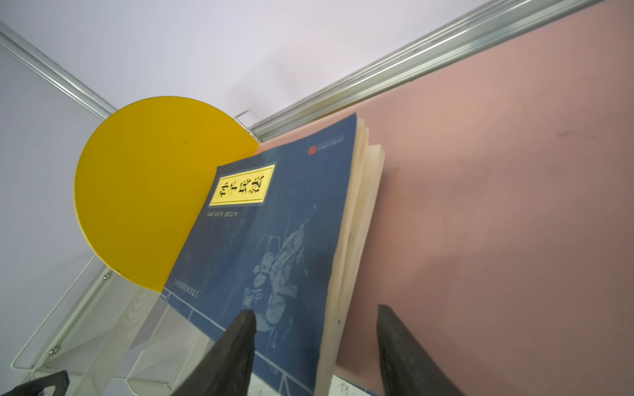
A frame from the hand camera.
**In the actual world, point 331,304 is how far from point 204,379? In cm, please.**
5.5cm

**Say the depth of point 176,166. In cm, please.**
22.9cm

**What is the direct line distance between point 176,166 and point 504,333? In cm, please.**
26.7cm

